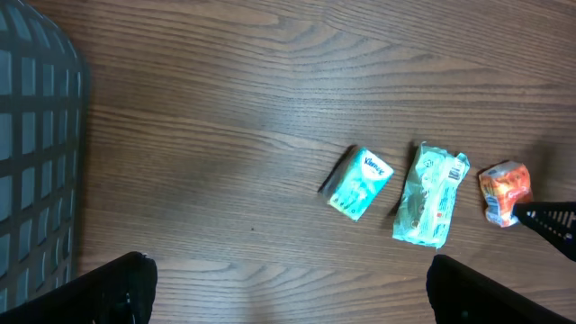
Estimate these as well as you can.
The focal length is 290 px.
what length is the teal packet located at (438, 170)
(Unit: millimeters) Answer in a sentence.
The estimate for the length of the teal packet located at (438, 170) is 115mm.
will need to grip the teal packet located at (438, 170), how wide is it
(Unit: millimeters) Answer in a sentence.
The width of the teal packet located at (438, 170) is 61mm.
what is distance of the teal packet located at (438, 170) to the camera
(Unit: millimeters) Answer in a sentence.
From the viewpoint of this photo, the teal packet located at (438, 170) is 342mm away.
